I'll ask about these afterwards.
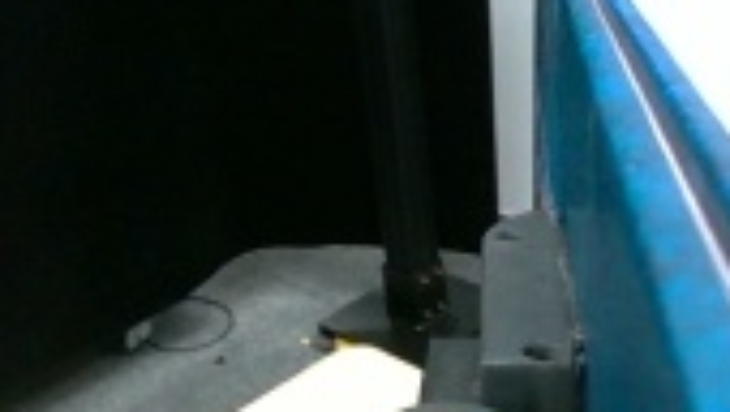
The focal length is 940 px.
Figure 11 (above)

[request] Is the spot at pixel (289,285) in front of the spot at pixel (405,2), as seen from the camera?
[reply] no
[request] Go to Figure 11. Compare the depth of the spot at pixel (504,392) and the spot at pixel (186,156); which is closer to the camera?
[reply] Looks like the spot at pixel (504,392).
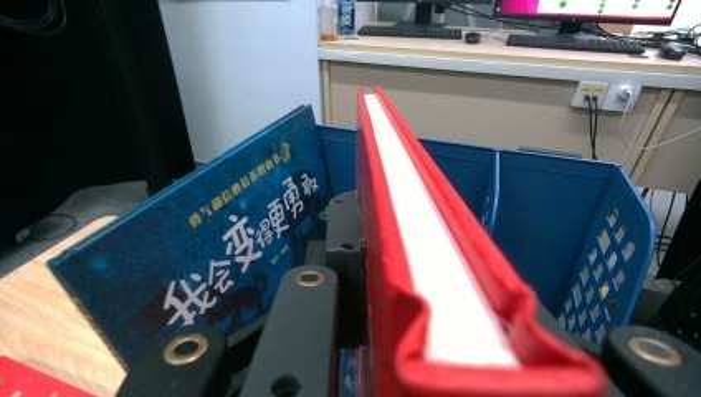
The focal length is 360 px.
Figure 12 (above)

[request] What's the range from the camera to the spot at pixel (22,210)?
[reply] Roughly 4.8 feet.
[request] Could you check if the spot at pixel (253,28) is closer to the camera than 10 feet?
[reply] yes
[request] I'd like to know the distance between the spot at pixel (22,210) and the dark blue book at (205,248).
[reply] That's roughly 5.8 feet.
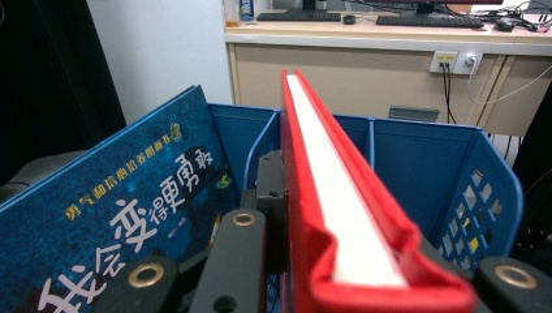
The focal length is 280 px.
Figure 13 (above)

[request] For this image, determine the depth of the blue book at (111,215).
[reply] Maybe 0.6 feet.
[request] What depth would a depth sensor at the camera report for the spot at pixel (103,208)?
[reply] Estimated at 0.6 feet.
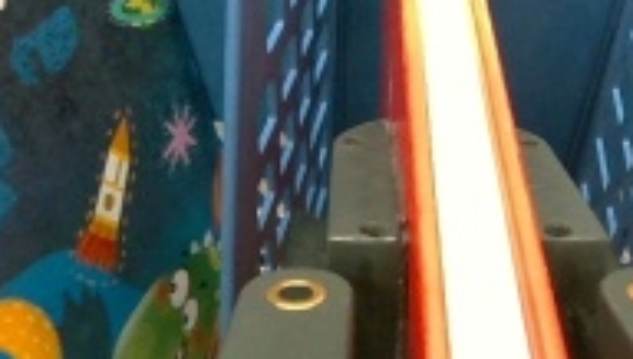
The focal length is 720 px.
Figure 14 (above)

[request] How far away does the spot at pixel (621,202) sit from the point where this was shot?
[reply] Around 0.6 feet.
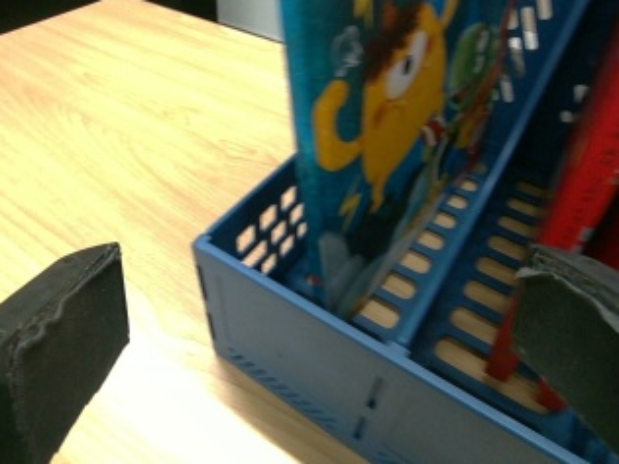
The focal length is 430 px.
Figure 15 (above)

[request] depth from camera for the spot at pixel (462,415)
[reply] Maybe 0.4 feet.
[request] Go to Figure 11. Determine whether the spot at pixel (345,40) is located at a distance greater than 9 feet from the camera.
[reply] no
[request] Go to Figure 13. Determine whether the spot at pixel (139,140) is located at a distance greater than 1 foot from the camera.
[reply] no
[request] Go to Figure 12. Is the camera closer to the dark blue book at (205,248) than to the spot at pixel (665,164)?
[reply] yes
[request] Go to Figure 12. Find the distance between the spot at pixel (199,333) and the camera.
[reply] The camera is 0.2 feet from the spot at pixel (199,333).
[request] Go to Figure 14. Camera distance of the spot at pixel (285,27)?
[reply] Somewhere near 0.5 feet.
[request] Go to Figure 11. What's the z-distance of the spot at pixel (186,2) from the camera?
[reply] I'd say 5.5 feet.
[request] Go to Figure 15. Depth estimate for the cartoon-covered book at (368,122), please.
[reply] The cartoon-covered book at (368,122) sits about 0.6 feet away.
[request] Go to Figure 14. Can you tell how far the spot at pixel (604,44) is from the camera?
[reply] It's about 0.7 feet away.
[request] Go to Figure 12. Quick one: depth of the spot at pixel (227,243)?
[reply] Estimated at 0.7 feet.
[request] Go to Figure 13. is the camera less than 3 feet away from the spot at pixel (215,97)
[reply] no
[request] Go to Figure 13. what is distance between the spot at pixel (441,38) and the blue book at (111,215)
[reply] Just about 4.4 feet.
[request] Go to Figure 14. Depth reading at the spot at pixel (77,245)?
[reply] It's about 0.6 feet away.
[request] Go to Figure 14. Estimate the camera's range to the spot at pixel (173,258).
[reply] About 0.8 feet.
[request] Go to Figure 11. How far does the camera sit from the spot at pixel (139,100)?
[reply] The spot at pixel (139,100) sits about 5.5 feet away.
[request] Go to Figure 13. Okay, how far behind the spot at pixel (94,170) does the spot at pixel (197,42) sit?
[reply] Depth difference is 4.1 feet.
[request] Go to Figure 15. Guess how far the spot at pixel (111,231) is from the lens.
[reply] Somewhere near 0.9 feet.
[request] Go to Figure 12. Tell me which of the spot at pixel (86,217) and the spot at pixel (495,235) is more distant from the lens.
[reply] The more distant is the spot at pixel (86,217).
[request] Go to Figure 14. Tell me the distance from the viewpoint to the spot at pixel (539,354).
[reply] I'd estimate 0.2 feet.
